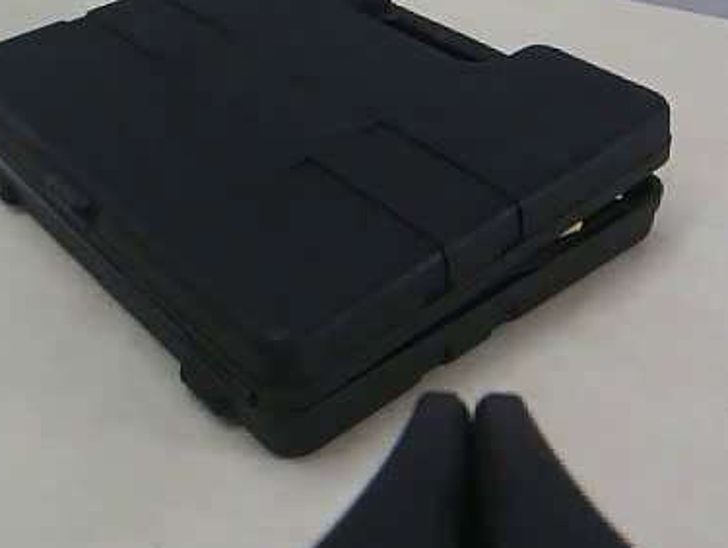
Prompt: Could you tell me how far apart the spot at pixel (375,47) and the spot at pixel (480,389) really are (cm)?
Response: My estimate is 18 centimeters.

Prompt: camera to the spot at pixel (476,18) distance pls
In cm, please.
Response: 64 centimeters or so.

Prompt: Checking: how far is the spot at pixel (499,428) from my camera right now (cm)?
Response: The depth is 10 centimeters.

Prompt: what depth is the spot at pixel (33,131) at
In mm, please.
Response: Somewhere near 407 millimeters.

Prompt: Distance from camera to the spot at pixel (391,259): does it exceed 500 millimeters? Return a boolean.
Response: False

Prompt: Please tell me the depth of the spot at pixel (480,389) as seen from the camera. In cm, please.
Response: Around 37 centimeters.

